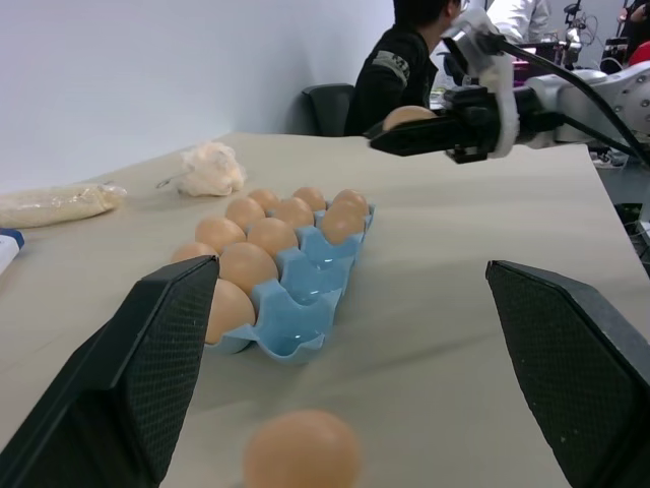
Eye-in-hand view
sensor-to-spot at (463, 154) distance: 13.3 inches.
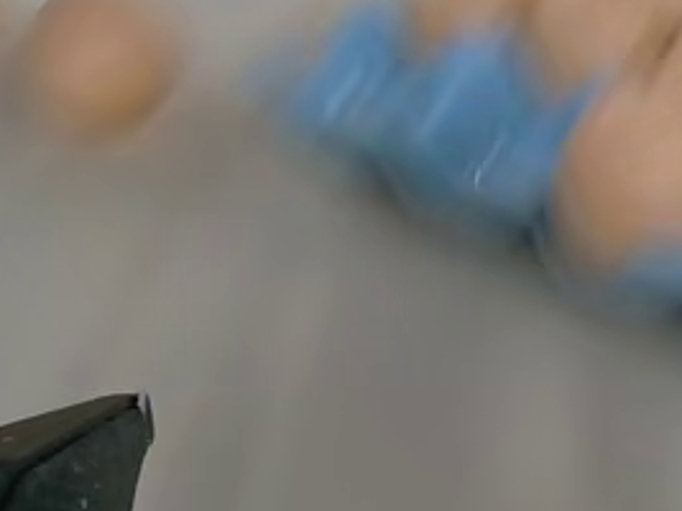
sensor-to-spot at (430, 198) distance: 10.6 inches.
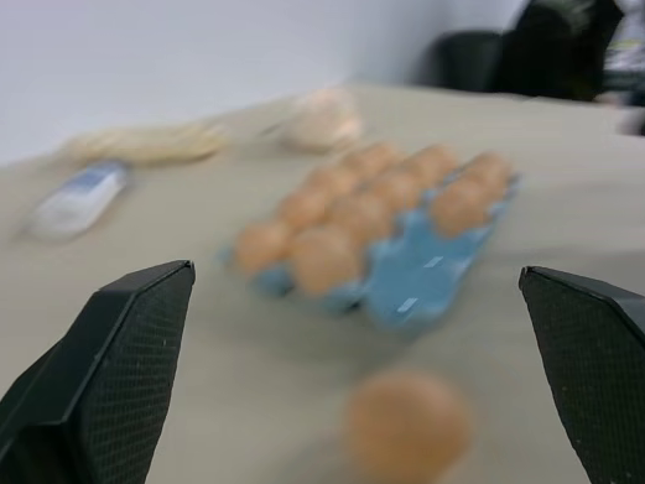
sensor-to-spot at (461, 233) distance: 12.1 inches.
